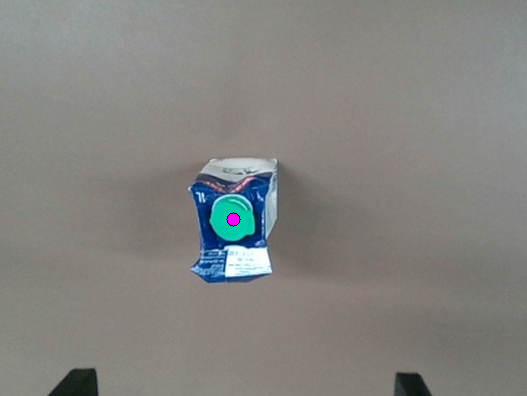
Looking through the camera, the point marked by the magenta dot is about 0.36 metres away.
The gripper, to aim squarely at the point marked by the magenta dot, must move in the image up.
